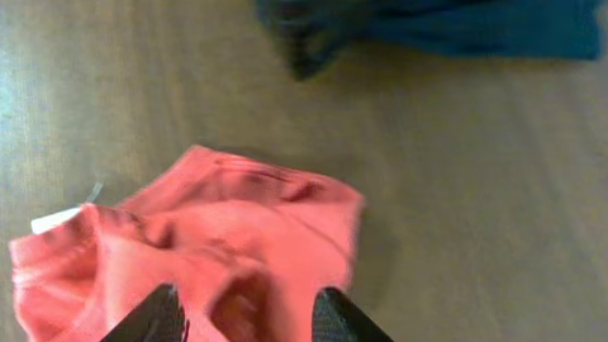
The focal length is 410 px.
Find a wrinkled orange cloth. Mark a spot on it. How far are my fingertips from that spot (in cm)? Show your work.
Where the fingertips would meet: pixel (245, 306), depth ~ 9.5 cm
Wrinkled orange cloth: pixel (237, 231), depth ~ 21.2 cm
Ahead = object depth - fingertip depth = 21.2 - 9.5 = 11.7 cm
Right of the fingertips ~ -0.4 cm
Down from the fingertips ~ 0.4 cm
Straight-line distance = sqrt(ahead**2 + right**2 + down**2) = sqrt(11.7**2 + (-0.4)**2 + 0.4**2) = 11.7 cm
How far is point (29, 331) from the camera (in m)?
0.209
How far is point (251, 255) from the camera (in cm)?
21.0
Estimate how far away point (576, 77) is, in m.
0.313
